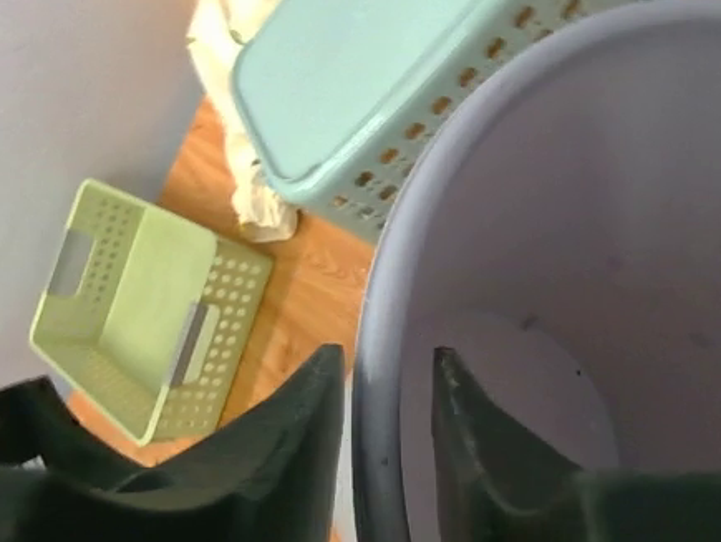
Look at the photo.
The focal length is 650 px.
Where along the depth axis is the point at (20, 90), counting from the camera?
0.725 m
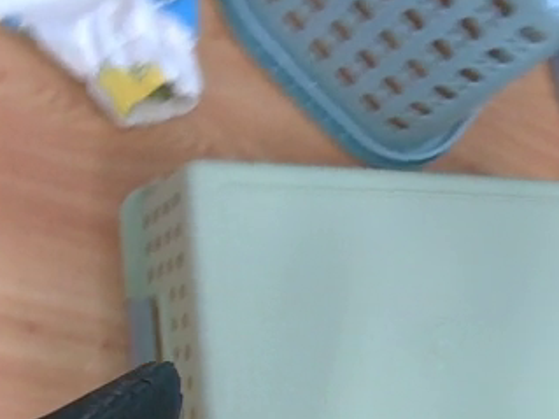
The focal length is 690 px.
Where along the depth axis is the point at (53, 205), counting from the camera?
0.381 m
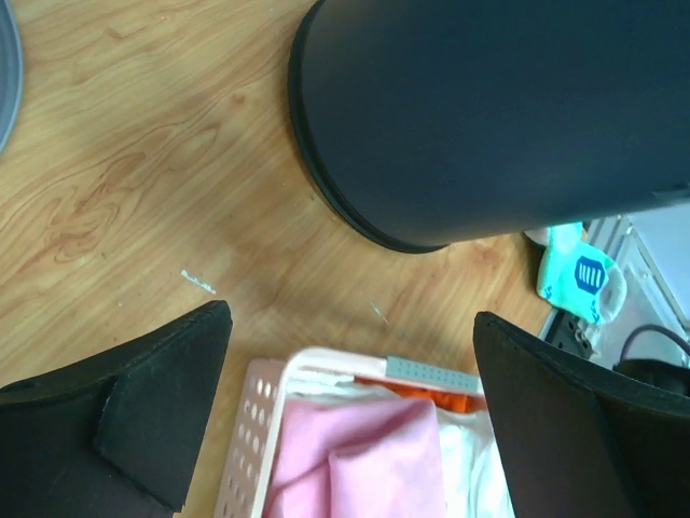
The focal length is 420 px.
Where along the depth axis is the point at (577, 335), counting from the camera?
0.484 m
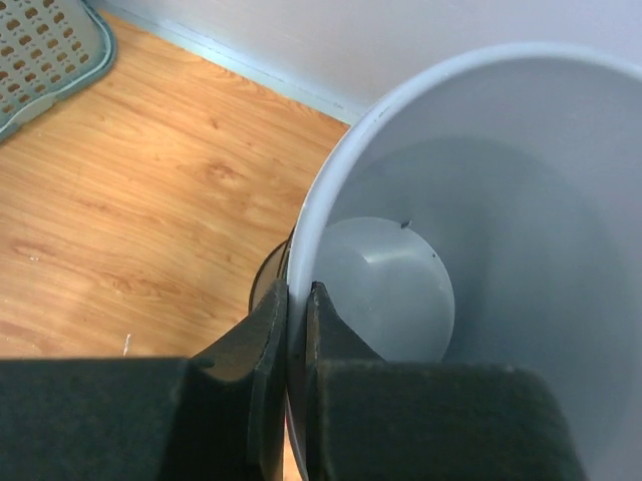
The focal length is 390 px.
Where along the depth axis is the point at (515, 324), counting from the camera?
0.228 m
